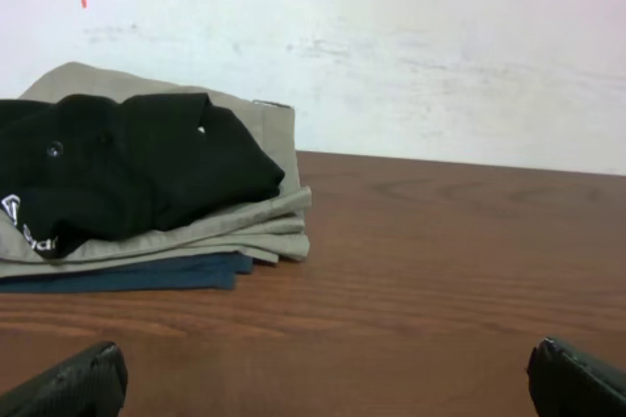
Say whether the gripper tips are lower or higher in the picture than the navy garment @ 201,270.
lower
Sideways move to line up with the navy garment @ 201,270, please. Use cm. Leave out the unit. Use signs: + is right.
-10.5
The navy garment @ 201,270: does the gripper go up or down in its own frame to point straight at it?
down
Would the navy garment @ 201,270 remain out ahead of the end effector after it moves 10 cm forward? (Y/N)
Y
